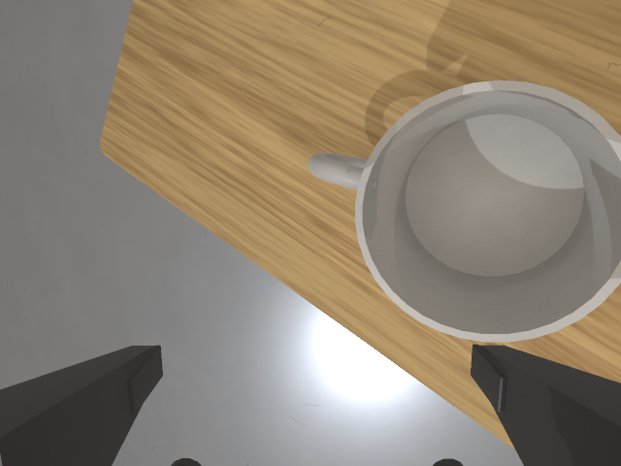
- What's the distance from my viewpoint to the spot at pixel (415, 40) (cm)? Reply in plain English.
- Roughly 20.8cm from the viewpoint.
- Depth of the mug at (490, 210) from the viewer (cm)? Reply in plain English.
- About 20.3cm from the camera.
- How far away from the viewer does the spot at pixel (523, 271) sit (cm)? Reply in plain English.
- 20.0cm from the camera.
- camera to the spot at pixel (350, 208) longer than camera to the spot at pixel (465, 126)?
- yes
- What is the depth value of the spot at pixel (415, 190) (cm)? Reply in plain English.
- Looks like 21.7cm.
